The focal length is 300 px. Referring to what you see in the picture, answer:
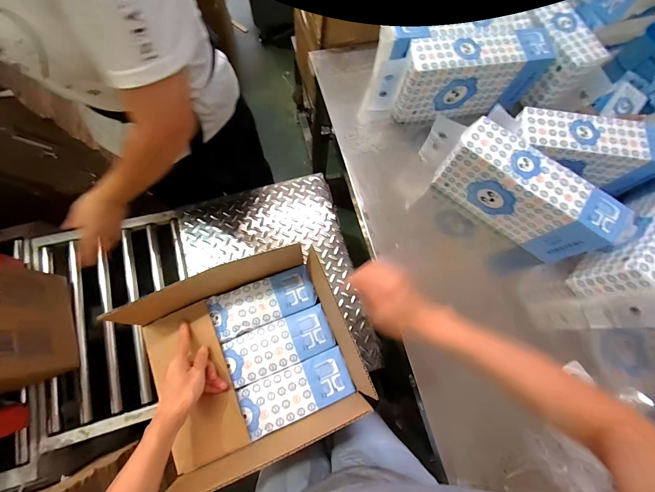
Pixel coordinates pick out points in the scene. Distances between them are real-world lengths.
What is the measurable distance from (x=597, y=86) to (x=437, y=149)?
45.5 centimetres

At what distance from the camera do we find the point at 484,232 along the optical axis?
2.582 feet

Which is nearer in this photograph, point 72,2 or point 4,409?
point 72,2

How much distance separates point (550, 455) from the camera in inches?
23.32

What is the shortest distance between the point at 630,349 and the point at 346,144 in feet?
3.064

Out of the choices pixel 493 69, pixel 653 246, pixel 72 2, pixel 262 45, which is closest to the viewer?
pixel 72 2

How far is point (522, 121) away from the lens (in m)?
0.638

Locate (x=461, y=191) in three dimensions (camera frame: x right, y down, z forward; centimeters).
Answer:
(32.0, -13.0, 70.6)

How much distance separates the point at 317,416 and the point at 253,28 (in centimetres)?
268.8

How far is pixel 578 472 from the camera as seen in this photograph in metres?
0.562

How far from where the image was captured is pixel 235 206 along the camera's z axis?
1.050 metres

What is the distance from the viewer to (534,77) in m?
0.779

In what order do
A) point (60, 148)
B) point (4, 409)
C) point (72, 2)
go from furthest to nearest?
point (60, 148) → point (4, 409) → point (72, 2)

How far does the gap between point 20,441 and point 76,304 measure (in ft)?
1.252

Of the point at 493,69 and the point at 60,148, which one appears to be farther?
the point at 60,148

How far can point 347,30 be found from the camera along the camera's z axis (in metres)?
0.837

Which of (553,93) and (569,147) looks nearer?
(569,147)

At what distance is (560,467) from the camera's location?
579 mm

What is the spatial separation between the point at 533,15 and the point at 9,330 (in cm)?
147.9

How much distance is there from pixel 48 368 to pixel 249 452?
0.665 m

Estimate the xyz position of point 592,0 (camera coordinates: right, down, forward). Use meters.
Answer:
(0.649, -0.599, 0.721)

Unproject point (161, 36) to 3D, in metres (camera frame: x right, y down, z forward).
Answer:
(-0.208, -0.261, 0.368)

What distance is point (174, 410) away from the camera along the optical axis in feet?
1.441
